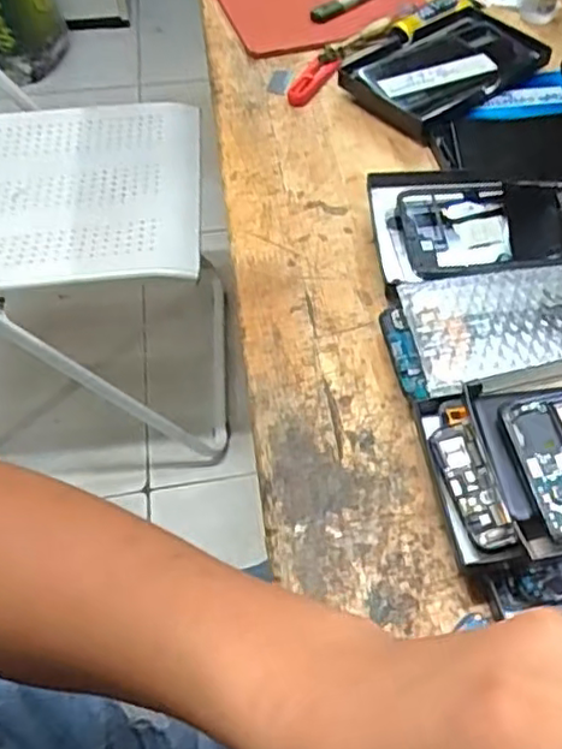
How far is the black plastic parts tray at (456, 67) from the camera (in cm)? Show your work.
Endpoints: (338, 80), (550, 48)
Physical span ≈ 19.3 cm
Span in the image = √((550 − 338)² + (80 − 48)²) = 214 px
Focal length ≈ 740 px
Distance = focal length × physical span ÷ span in the image = 740 × 19.3 ÷ 214 = 66.7 cm
